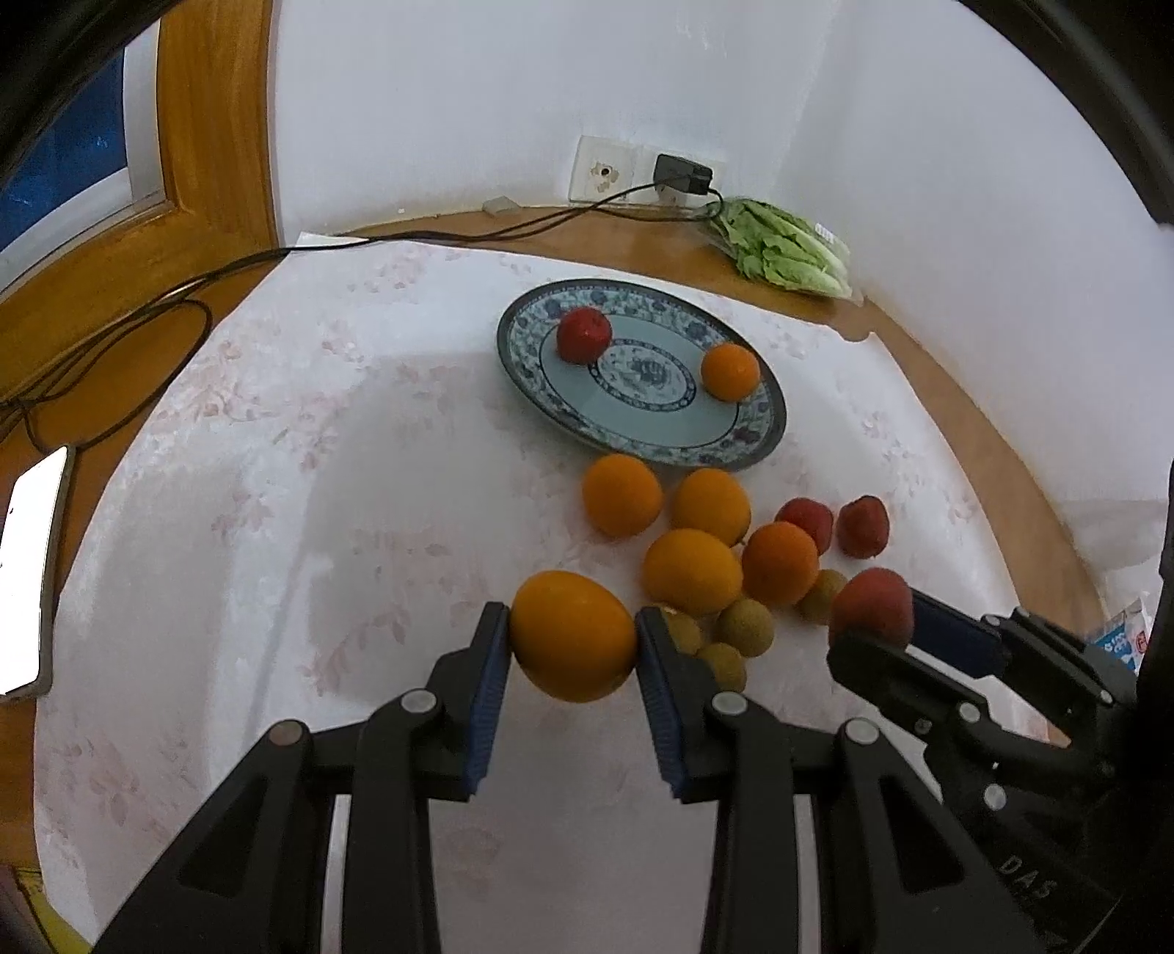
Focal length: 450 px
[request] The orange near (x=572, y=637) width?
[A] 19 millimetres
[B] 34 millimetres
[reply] B
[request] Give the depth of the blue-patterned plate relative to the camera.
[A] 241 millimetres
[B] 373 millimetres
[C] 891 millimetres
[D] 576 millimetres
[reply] A
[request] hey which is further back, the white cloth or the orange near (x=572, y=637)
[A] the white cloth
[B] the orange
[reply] A
